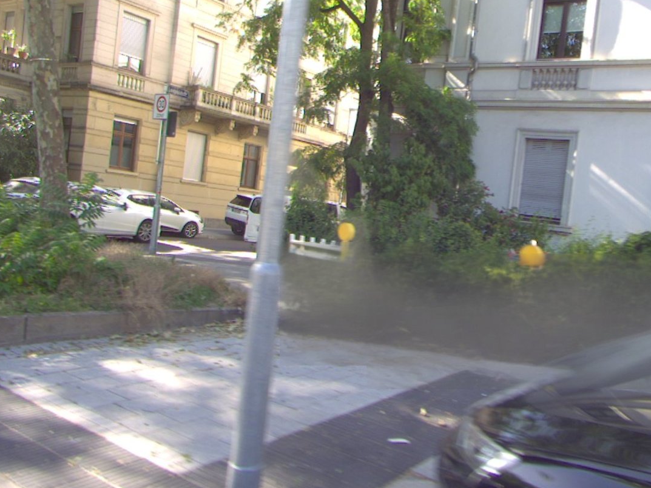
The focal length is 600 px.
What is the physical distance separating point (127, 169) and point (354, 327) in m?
21.0

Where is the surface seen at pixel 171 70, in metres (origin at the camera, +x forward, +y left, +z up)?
(26.19, 6.26, 6.93)

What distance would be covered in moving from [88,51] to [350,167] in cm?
1533

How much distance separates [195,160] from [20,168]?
6.71 metres

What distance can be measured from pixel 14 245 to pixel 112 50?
20.3m

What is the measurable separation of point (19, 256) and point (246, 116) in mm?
21751

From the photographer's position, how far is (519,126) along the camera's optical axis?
1305 centimetres

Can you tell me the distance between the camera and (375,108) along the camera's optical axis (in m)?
12.9

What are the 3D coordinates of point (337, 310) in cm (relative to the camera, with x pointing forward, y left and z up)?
(710, -16, -75)

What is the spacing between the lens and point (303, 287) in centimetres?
768

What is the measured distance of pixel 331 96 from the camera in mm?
12831

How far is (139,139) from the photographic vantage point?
25.8m

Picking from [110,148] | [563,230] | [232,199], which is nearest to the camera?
[563,230]

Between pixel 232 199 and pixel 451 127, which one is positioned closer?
pixel 451 127

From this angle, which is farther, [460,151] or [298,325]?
[460,151]

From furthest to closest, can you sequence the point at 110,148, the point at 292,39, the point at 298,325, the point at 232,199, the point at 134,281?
the point at 232,199 → the point at 110,148 → the point at 298,325 → the point at 134,281 → the point at 292,39

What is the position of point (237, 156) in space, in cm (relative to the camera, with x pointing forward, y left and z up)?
(2884, 395, 393)

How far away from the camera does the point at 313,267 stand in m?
7.52

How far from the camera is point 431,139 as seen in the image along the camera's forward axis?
12.9 meters

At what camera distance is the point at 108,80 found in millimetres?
24675

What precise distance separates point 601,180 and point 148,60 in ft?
64.7

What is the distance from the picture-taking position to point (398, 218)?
38.1 ft

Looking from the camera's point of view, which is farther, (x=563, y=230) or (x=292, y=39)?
(x=563, y=230)
